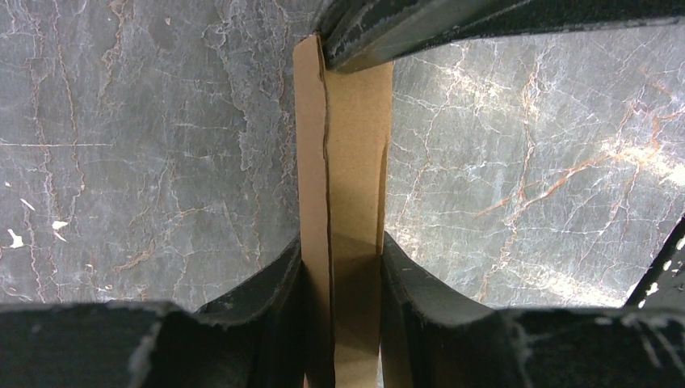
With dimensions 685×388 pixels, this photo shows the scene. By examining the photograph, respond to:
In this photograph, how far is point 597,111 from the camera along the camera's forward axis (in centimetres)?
18.4

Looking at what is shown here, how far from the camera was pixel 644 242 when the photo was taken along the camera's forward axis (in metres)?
0.206

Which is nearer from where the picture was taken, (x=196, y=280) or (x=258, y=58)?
(x=258, y=58)

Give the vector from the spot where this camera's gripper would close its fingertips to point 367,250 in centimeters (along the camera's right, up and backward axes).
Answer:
(0.8, 0.2, 4.4)

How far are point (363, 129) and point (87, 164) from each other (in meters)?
0.161

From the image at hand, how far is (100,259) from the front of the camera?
0.627ft

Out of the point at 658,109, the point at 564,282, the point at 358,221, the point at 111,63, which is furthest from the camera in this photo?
the point at 564,282

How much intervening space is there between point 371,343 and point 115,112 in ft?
0.531

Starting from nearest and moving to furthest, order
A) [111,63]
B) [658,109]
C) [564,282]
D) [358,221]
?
[358,221] → [111,63] → [658,109] → [564,282]

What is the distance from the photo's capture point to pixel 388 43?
2.58 inches

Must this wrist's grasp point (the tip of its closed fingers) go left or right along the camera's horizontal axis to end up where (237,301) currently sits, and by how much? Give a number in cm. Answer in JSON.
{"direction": "left", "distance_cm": 2.3}

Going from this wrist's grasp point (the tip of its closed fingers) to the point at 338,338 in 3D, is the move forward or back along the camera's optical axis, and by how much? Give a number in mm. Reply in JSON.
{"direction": "back", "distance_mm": 38}

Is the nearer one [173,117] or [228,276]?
[173,117]

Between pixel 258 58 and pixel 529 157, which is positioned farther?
pixel 529 157

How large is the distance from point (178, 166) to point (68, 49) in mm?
71

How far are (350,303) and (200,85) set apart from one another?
0.129 meters

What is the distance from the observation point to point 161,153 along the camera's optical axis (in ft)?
0.582

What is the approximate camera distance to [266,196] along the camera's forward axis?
0.187 metres

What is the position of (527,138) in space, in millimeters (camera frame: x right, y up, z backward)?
(96, 30, -185)

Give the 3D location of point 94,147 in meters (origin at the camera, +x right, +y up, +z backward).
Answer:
(-0.128, 0.024, -0.175)

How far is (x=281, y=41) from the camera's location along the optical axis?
166 mm

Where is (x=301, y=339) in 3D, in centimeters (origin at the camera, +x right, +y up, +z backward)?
(-1.2, -3.9, -9.3)

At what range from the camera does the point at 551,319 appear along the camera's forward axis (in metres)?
0.033

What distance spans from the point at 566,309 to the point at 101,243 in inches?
8.68

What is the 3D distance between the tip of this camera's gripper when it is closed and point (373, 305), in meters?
0.043

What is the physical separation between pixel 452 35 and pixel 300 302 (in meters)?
0.071

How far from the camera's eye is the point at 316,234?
103 mm
